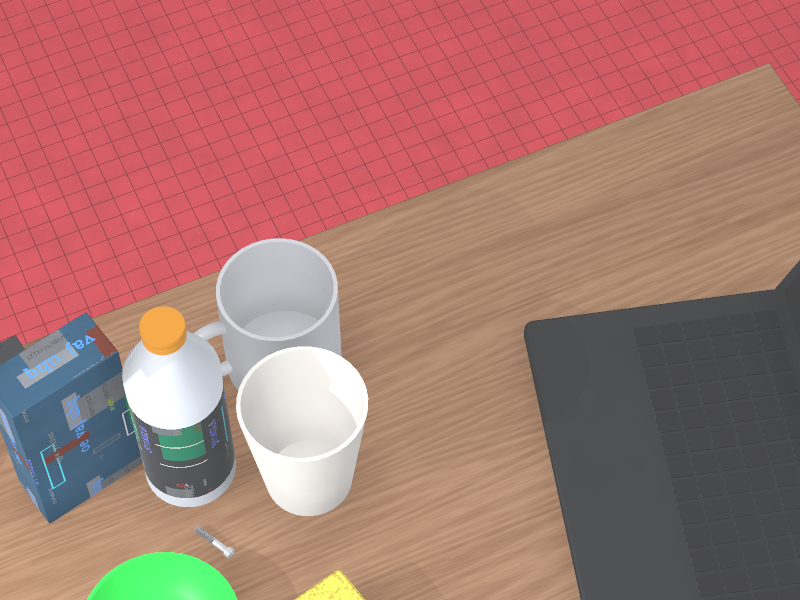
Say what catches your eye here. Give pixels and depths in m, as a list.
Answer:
- laptop [677, 444]: 1.448 m
- mug [274, 304]: 1.513 m

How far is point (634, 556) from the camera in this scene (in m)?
1.401

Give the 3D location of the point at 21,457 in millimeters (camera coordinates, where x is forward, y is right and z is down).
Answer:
(1360, -263, 109)

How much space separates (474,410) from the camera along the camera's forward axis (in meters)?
1.479

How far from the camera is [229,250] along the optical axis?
2.490 meters

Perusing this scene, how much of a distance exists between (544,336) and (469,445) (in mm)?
106

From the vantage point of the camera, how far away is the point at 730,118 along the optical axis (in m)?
1.626

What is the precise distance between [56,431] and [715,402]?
48.9cm

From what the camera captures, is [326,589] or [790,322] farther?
[790,322]

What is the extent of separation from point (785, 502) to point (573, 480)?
0.154 metres

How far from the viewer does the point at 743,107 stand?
1632 millimetres

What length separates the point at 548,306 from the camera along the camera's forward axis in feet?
5.013

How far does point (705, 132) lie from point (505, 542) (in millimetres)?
411

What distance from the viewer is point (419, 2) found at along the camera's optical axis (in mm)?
2709

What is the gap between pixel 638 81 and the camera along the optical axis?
2.633 metres

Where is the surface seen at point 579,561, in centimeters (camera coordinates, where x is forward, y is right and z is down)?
(139.9, 12.8, 18.7)

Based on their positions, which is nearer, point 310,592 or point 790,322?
point 310,592

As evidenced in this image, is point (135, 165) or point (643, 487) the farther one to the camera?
point (135, 165)
